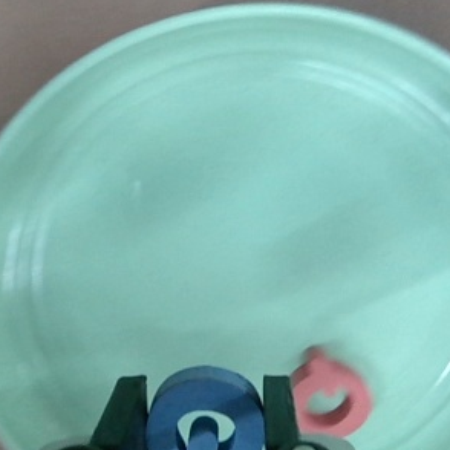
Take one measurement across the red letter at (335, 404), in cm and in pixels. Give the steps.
Real size ≈ 3.3 cm
Edges: (292, 378), (365, 422)
Size in pixels = √((365 − 292)² + (422 − 378)²) = 85 px
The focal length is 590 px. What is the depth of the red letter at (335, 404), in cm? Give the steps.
Distance from the camera = focal length × real size / size in pixels = 590 × 3.3 / 85 = 22.9 cm
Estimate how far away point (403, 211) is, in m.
0.201
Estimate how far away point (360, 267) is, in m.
0.208
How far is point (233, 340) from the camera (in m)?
0.216
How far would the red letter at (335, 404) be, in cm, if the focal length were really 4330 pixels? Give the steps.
Distance from the camera = focal length × real size / size in pixels = 4330 × 3.3 / 85 = 168.1 cm
